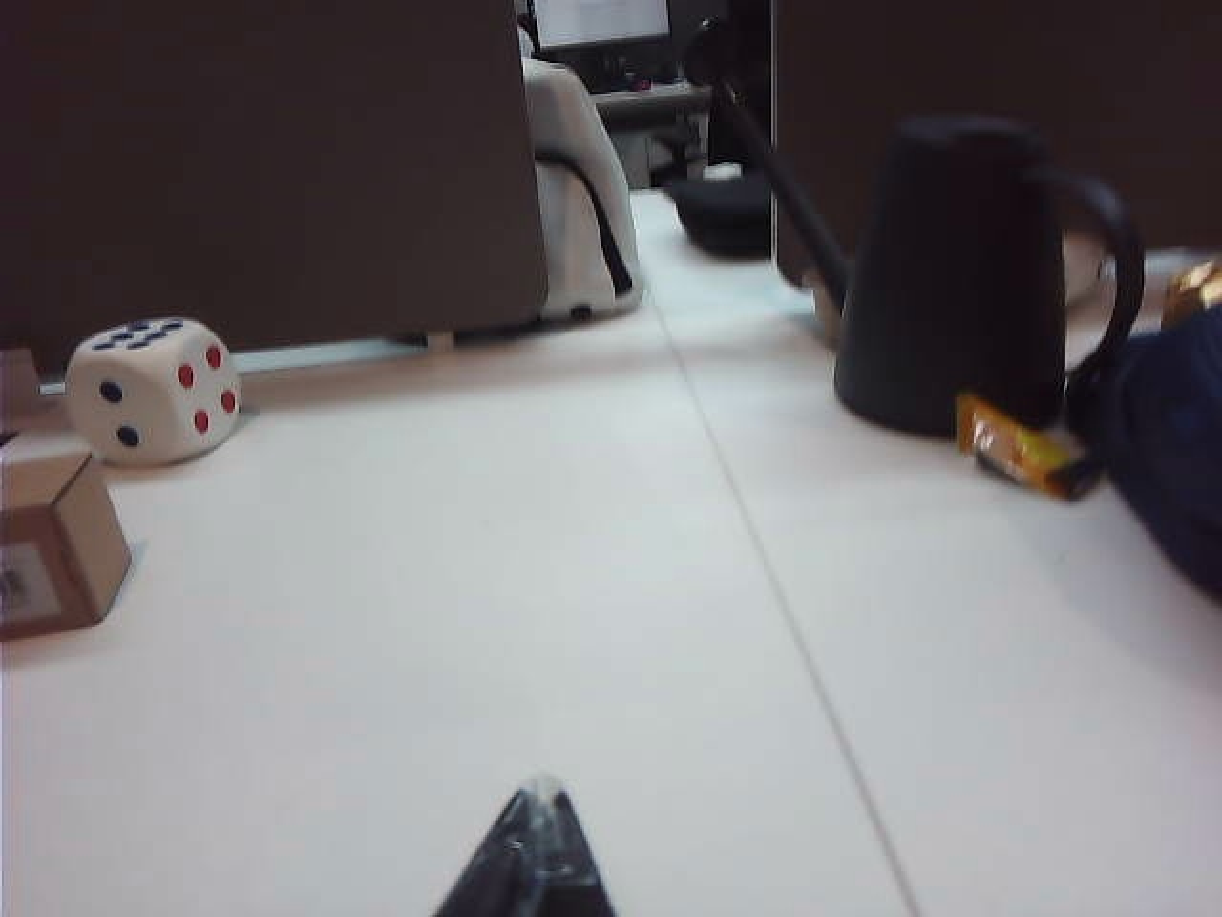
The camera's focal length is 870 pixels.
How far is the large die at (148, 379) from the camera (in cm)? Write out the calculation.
True size ≈ 10.5 cm
Opposite edges: (130, 324), (176, 463)
Apparent size = √((176 − 130)² + (463 − 324)²) = 146 px
Depth = focal length × true size / apparent size = 870 × 10.5 / 146 = 62.6 cm
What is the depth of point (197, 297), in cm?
72.2
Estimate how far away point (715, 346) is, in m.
0.736
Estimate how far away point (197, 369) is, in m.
0.601
